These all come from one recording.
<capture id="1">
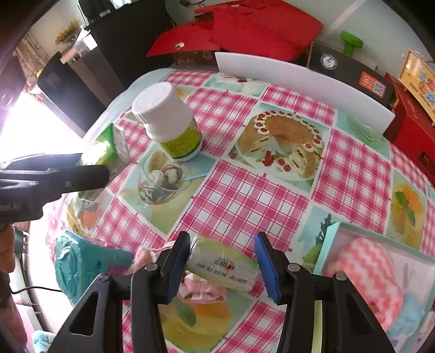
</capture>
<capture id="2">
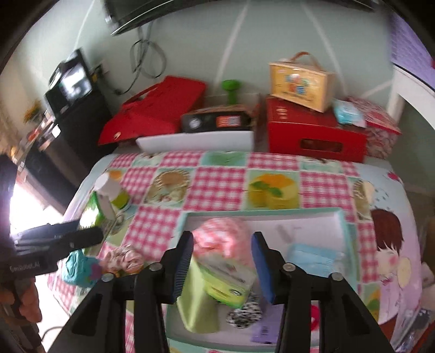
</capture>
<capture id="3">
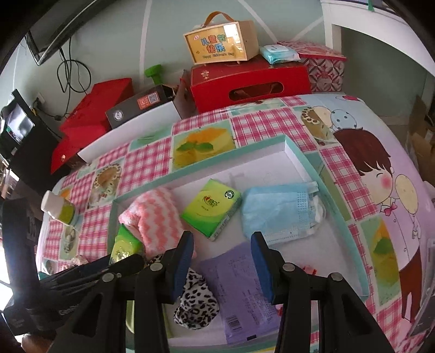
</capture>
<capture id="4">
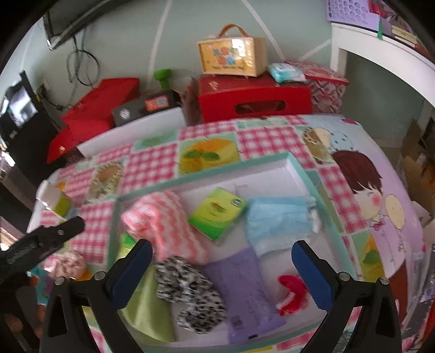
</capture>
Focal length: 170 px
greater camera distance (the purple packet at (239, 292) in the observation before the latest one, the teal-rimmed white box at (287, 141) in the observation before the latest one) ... teal-rimmed white box
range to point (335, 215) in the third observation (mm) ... 149
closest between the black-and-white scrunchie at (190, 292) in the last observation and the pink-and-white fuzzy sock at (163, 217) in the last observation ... black-and-white scrunchie
